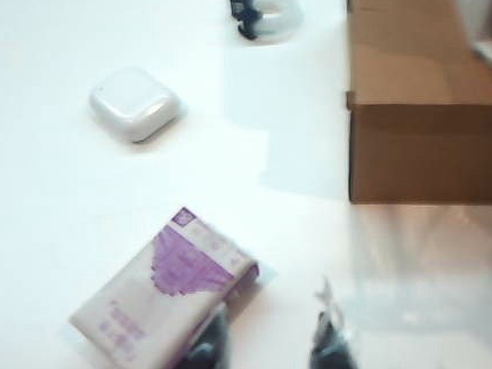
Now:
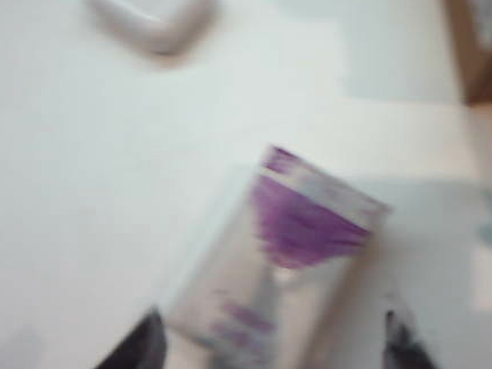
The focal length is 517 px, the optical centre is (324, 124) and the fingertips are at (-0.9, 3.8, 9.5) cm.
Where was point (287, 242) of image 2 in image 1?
[170, 274]
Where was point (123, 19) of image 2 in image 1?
[109, 118]
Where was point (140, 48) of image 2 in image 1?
[121, 138]
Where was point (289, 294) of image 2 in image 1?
[161, 312]
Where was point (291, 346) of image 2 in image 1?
[154, 351]
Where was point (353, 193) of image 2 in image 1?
[232, 248]
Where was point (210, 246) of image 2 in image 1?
[116, 270]
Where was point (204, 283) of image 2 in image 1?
[106, 296]
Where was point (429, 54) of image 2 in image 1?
[331, 161]
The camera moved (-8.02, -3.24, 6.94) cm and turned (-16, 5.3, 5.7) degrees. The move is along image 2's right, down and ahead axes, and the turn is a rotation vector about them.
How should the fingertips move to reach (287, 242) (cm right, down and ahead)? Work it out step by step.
Match in image 1: (170, 274)
Lens distortion: small
With the camera's turn undone = (170, 274) rotated by (16, -5.3, -5.7) degrees = (133, 144)
Shift in x = 133 − 287 = -154 px
Pixels from centre = 133 − 324 = -191 px
Depth = (focal length × move right − pixels from centre × move ahead) / shift = (517 × (-8.02) − (-191) × 6.94) / (-154) = (-4146.34 − (-1325.54)) / (-154) = -2820.8 / (-154) = 18.3 cm
Right of the camera = (x − centre x) × depth / focal length = (287 − 324) × 18.3 / 517 = -1.3 cm
Down from the camera = (y − centre y) × depth / focal length = (242 − 124) × 18.3 / 517 = 4.2 cm
Offset = (right, down, depth) − fingertips = (-1.3, 4.2, 18.3) − (-0.9, 3.8, 9.5) = (-0.4, 0.4, 8.8) cm
Between the fingers? no
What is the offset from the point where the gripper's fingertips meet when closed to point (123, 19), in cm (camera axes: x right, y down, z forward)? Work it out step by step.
Match in image 1: (109, 118)
Lens distortion: small
With the camera's turn undone = (109, 118) rotated by (16, -5.3, -5.7) degrees = (34, -8)
Shift in x = 34 − 123 = -89 px
Pixels from centre = 34 − 324 = -290 px
Depth = (focal length × move right − pixels from centre × move ahead) / shift = (517 × (-8.02) − (-290) × 6.94) / (-89) = (-4146.34 − (-2012.6)) / (-89) = -2133.74 / (-89) = 24.0 cm
Right of the camera = (x − centre x) × depth / focal length = (123 − 324) × 24.0 / 517 = -9.3 cm
Down from the camera = (y − centre y) × depth / focal length = (19 − 124) × 24.0 / 517 = -4.9 cm
Offset = (right, down, depth) − fingertips = (-9.3, -4.9, 24.0) − (-0.9, 3.8, 9.5) = (-8.4, -8.7, 14.5) cm
Between the fingers? no
